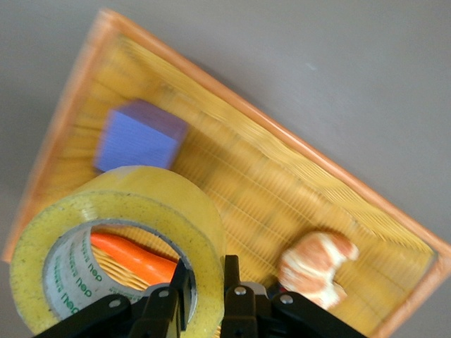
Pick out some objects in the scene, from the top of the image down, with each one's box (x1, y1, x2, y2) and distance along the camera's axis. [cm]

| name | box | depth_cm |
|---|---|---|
| wicker basket | [4, 11, 451, 337] | 31.4 |
| blue block | [94, 100, 187, 171] | 23.6 |
| toy croissant | [279, 232, 359, 310] | 29.3 |
| orange carrot | [91, 233, 176, 285] | 32.7 |

